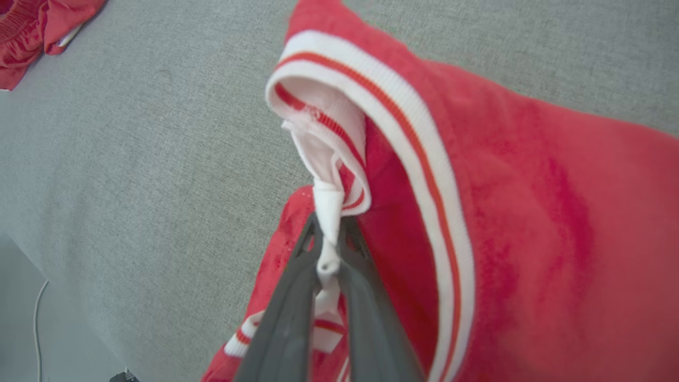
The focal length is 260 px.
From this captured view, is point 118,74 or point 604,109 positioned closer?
point 604,109

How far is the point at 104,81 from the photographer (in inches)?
8.53

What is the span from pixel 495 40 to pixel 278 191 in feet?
0.458

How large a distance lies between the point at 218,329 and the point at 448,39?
0.207 meters

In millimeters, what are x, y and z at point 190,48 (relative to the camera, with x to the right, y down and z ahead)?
(-112, -121, 190)

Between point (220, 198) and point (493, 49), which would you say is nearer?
point (493, 49)

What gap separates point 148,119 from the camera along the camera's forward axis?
18.8 centimetres

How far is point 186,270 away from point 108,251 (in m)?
0.082

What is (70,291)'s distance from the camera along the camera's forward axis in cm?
20.2

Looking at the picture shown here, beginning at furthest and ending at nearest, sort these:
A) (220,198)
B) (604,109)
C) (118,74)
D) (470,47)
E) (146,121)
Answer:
(118,74), (146,121), (220,198), (470,47), (604,109)

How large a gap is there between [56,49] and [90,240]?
226mm

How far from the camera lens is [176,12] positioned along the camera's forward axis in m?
0.206

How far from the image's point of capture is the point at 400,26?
0.147 m

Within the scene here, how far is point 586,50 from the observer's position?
0.119 m

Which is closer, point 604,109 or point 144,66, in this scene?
point 604,109

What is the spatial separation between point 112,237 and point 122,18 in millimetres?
208

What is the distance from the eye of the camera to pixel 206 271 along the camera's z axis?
0.155 metres

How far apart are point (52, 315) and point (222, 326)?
184mm

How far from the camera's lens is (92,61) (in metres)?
0.232

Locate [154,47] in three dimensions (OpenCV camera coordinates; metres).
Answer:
(-0.149, -0.131, 0.203)

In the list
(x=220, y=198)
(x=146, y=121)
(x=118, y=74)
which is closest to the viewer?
(x=220, y=198)

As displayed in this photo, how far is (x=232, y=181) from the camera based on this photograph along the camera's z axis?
157mm

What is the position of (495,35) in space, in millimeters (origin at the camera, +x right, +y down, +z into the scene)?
(81, -91, 132)
